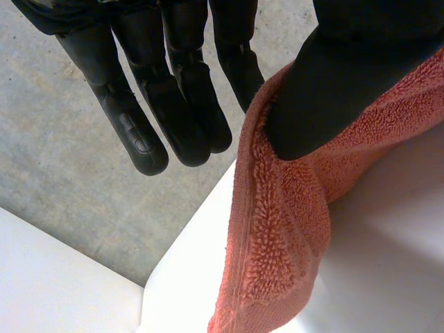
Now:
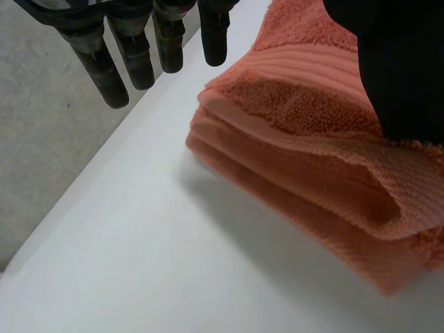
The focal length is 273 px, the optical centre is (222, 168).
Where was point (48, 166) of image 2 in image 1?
[178, 195]
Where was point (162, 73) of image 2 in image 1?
hidden
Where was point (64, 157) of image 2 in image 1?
[191, 187]
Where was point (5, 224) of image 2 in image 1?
[146, 245]
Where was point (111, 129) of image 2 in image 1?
[228, 162]
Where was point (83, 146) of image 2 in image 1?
[206, 178]
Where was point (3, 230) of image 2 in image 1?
[144, 250]
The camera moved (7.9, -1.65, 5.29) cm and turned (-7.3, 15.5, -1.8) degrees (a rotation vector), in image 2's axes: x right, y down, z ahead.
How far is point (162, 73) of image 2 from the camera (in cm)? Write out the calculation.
In image 1: hidden, so can't triangulate
Depth by eye ≈ 59.8 cm
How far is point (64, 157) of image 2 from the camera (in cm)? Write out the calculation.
In image 1: (191, 187)
Lens distortion: small
Without the rotation = (191, 187) rotated by (7.3, -15.5, 1.8) degrees = (112, 150)
Parallax in x = 112 - 64 = 48 px
Pixels from centre = 112 - 222 = -110 px
Depth = (focal length * move right - pixels from centre * move ahead) / parallax = (273 * 7.9 - (-110) * 5.29) / 48 = (2156.7 - (-581.9)) / 48 = 2738.6 / 48 = 57.1 cm
